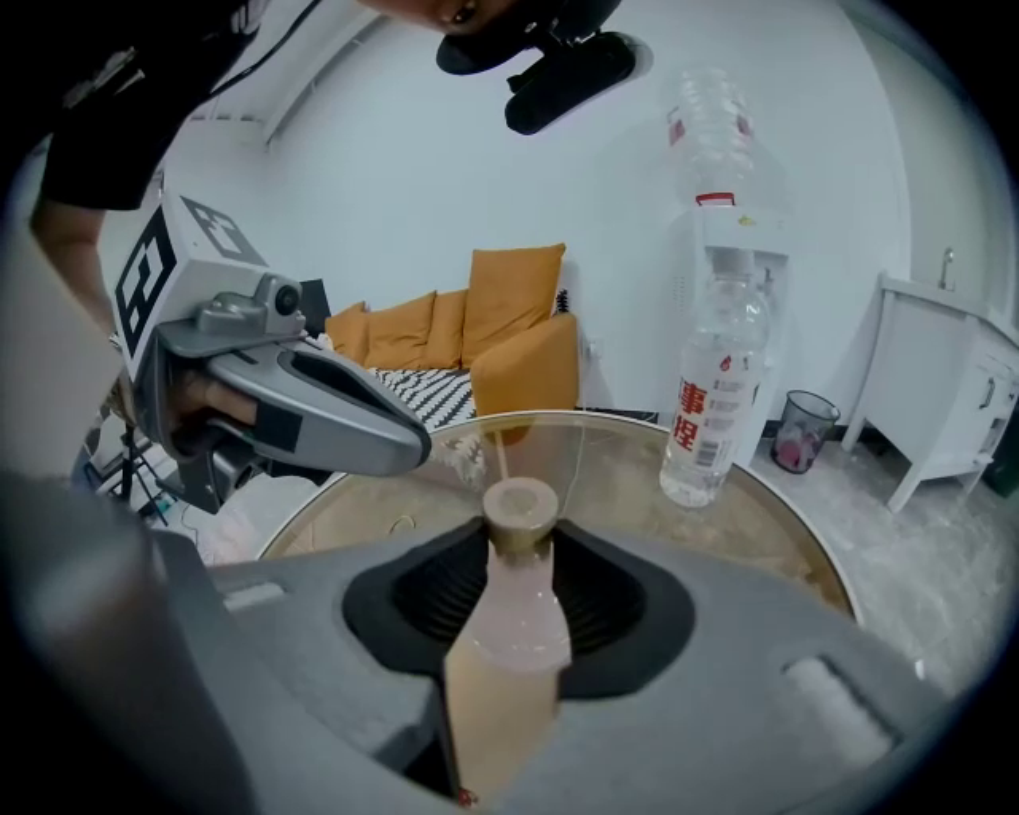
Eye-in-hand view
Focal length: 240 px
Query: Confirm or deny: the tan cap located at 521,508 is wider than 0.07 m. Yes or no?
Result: no
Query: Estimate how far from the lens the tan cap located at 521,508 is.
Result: roughly 9.9 cm
